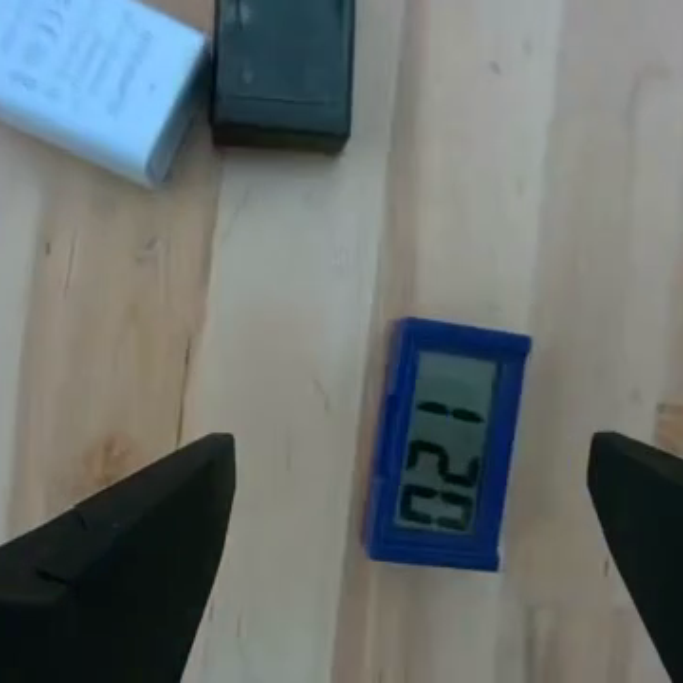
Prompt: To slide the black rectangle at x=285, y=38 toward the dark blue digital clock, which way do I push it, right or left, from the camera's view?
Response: right

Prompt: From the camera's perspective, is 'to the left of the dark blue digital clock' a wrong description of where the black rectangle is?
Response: no

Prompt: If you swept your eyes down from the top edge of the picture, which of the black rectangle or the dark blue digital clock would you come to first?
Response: the black rectangle

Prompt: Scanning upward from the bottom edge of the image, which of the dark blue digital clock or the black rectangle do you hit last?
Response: the black rectangle

